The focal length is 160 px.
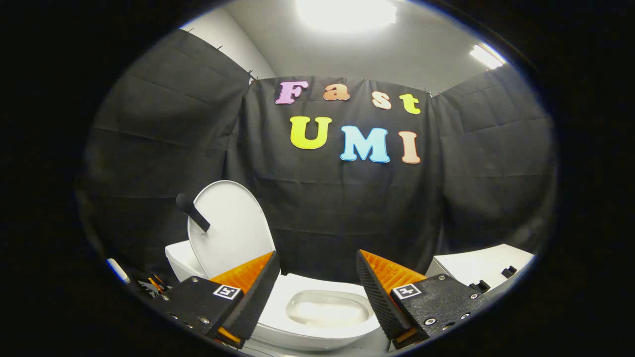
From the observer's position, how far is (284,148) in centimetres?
113.5

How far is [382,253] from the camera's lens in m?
1.094

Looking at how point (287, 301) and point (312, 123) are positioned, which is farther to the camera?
point (312, 123)

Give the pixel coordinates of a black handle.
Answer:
(192,211)

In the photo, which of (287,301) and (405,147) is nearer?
(287,301)

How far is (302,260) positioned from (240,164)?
0.962 m

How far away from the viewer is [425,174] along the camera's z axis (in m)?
1.071

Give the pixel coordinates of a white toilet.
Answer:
(322, 317)

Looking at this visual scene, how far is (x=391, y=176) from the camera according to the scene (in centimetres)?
109.7

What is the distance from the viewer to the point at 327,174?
44.10 inches

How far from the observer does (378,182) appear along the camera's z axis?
3.609 ft

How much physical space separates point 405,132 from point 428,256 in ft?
3.789

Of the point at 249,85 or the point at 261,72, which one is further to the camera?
the point at 261,72

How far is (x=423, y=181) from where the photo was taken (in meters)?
1.078

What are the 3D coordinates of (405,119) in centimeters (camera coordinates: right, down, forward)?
(67.0, -61.7, 110.6)

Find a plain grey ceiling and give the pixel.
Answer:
(347, 55)

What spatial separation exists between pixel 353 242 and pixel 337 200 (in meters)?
0.376

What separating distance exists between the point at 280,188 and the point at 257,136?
19.69 inches

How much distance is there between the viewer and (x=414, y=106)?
3.635ft

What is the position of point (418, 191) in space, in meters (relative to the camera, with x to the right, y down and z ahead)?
(0.720, 0.053, 1.078)
